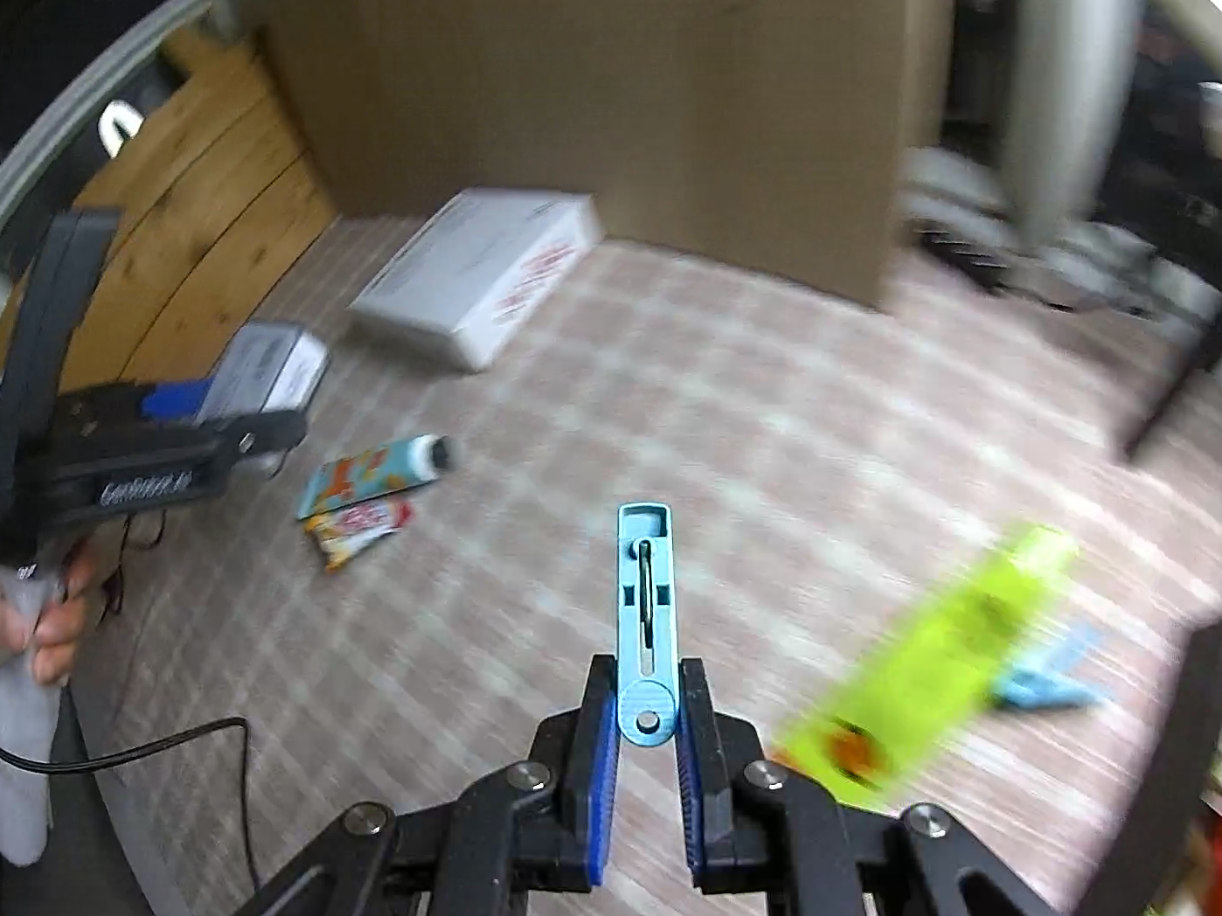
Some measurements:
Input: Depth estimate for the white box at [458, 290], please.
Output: Looks like 0.291 meters.
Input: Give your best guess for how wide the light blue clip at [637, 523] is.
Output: 0.013 meters
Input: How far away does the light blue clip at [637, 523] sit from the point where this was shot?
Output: About 0.130 meters from the camera.
